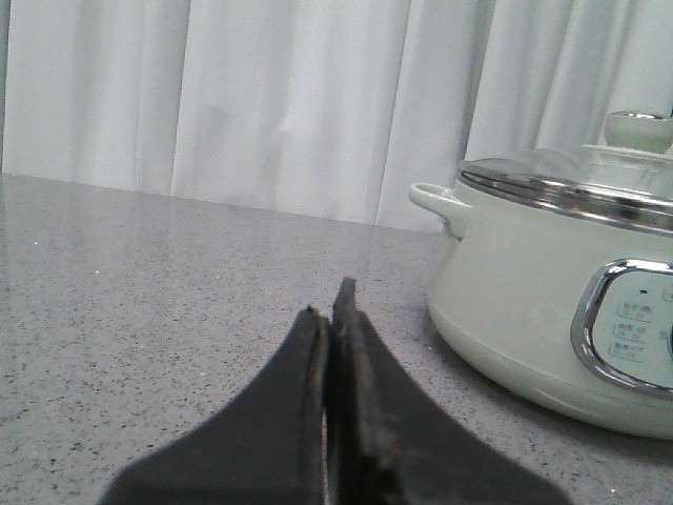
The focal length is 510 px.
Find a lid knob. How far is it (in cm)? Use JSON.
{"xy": [638, 130], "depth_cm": 35.9}
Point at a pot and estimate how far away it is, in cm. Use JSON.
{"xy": [550, 289], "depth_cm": 30.4}
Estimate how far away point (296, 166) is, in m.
0.79
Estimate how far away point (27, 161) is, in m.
0.78
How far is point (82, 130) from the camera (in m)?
0.77
